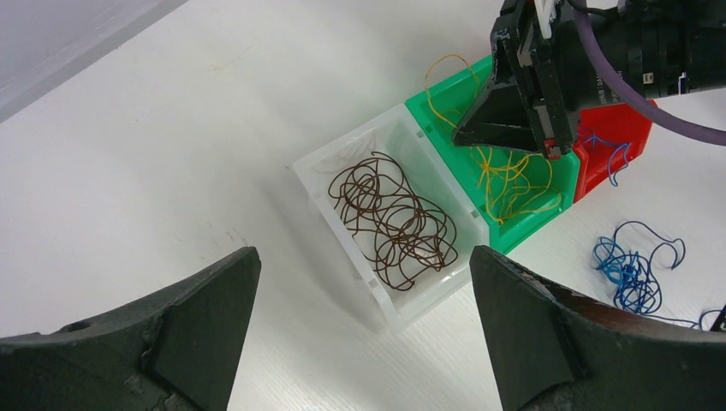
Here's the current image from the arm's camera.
1. closest to cam between the surface at (419,389) and the surface at (580,23)?
The surface at (580,23).
2. Is it the surface at (3,184) or the surface at (638,134) that's closer to the camera?
The surface at (3,184).
3. The surface at (312,150) is how far from the surface at (128,280)? A rough figure will do. Write numbers in words.
Two hundred twenty-two millimetres.
4. I'd like the distance from the camera to the surface at (85,92). A rough figure will do. Write numbers in words.
Three hundred eighty-four millimetres.
